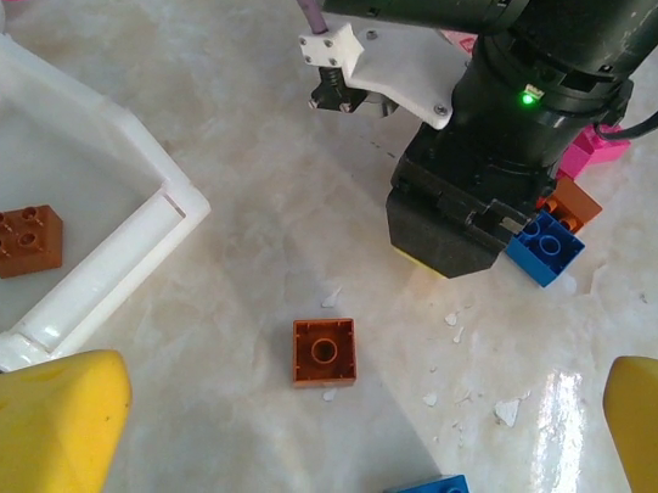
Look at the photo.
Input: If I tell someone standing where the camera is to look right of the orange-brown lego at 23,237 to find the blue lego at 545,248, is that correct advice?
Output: yes
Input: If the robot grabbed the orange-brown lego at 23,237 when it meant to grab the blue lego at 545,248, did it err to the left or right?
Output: left
